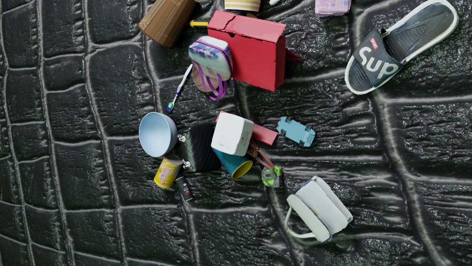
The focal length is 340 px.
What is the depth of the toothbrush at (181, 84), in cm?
113.4
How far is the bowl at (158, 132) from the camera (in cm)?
115.7
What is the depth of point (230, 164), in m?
0.975
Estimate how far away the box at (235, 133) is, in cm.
96.3
